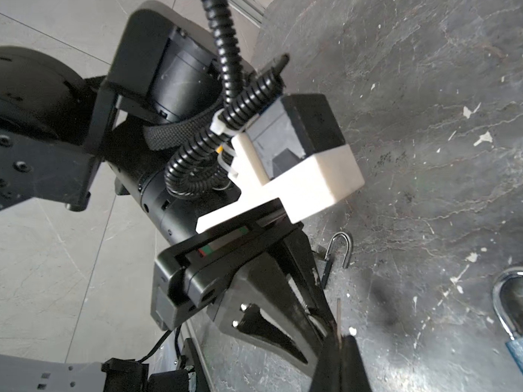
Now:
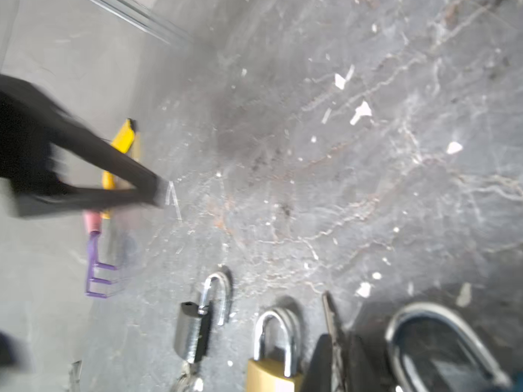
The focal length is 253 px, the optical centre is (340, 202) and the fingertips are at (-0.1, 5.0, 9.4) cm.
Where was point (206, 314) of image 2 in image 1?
[328, 260]
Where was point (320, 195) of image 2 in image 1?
[441, 191]
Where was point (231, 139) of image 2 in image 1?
[357, 137]
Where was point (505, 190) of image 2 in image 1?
out of view
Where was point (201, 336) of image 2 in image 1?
[324, 274]
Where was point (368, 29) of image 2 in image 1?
[497, 78]
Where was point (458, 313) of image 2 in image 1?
out of view
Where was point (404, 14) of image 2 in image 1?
out of view
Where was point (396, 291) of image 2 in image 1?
[499, 260]
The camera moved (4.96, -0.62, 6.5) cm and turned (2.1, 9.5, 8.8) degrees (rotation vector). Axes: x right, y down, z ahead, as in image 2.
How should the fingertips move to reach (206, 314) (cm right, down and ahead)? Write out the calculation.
Match in image 1: (328, 260)
Lens distortion: small
Corrected for the turn = (328, 260) rotated by (-2.1, -9.5, -8.8) degrees = (295, 276)
Parallax in x = 295 - 206 = 89 px
Pixels from centre = 295 - 340 = -45 px
Depth = (focal length * move right - pixels from centre * move ahead) / parallax = (253 * 4.96 - (-45) * 6.5) / 89 = (1254.88 - (-292.5)) / 89 = 1547.38 / 89 = 17.4 cm
Right of the camera: about -9.2 cm
Down from the camera: about 7.2 cm
Offset = (right, down, depth) - fingertips = (-9.2, 7.2, 17.4) - (-0.1, 5.0, 9.4) = (-9.1, 2.2, 8.0) cm
Would closing now pinch that exact spot? no
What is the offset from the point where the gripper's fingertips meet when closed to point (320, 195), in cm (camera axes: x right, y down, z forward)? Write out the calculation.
Match in image 1: (441, 191)
Lens distortion: small
Corrected for the turn = (441, 191) rotated by (-2.1, -9.5, -8.8) degrees = (393, 189)
Parallax in x = 393 - 320 = 73 px
Pixels from centre = 393 - 340 = 53 px
Depth = (focal length * move right - pixels from centre * move ahead) / parallax = (253 * 4.96 - 53 * 6.5) / 73 = (1254.88 - 344.5) / 73 = 910.38 / 73 = 12.5 cm
Right of the camera = (x - centre x) * depth / focal length = (320 - 340) * 12.5 / 253 = -1.0 cm
Down from the camera = (y - centre y) * depth / focal length = (195 - 202) * 12.5 / 253 = -0.3 cm
Offset = (right, down, depth) - fingertips = (-1.0, -0.3, 12.5) - (-0.1, 5.0, 9.4) = (-0.9, -5.3, 3.1) cm
Would closing now pinch that exact spot? no
